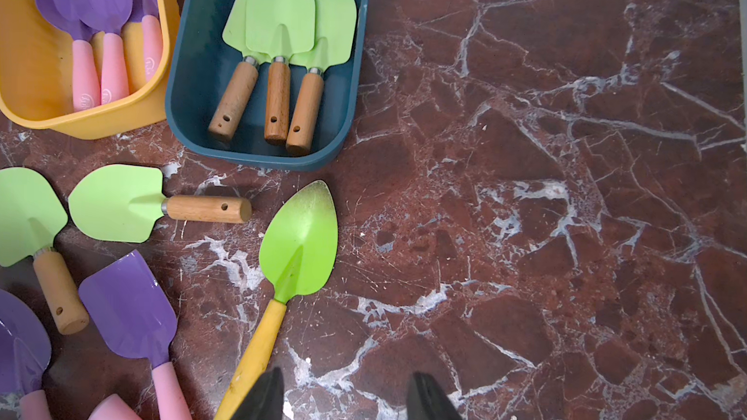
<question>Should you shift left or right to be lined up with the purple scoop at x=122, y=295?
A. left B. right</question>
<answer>A</answer>
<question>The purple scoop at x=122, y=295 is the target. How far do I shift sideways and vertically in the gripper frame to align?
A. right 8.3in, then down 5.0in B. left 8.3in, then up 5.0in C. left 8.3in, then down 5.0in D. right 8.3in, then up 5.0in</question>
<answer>C</answer>
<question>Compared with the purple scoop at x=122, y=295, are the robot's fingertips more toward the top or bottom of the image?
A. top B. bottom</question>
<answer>B</answer>
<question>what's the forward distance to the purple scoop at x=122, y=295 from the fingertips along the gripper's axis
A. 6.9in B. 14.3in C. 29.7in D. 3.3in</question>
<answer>A</answer>
